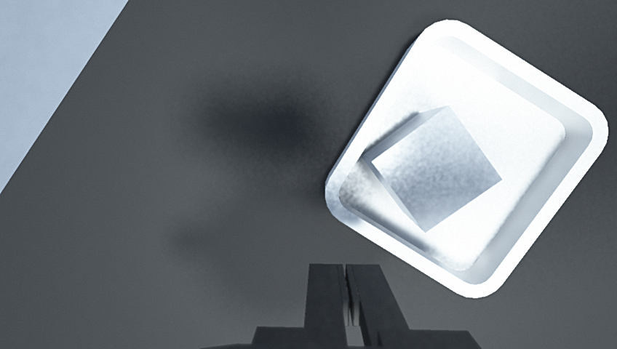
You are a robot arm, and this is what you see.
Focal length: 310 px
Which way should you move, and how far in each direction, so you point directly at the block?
Right by 0.038 m, then up by 0.044 m

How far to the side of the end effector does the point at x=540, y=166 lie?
Right by 0.110 m

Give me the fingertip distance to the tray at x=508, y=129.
0.122 m

